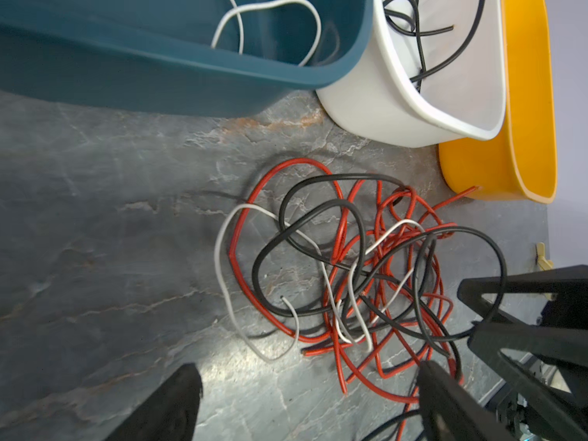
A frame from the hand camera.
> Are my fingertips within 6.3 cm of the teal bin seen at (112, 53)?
No
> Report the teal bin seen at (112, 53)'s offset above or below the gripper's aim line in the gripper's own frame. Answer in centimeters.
9.4 cm up
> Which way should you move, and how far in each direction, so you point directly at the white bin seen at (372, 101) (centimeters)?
4.0 cm to the right, 8.1 cm up
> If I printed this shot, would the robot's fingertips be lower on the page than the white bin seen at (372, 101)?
Yes
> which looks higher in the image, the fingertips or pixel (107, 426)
The fingertips
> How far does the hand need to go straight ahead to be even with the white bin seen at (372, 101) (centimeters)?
~9.8 cm
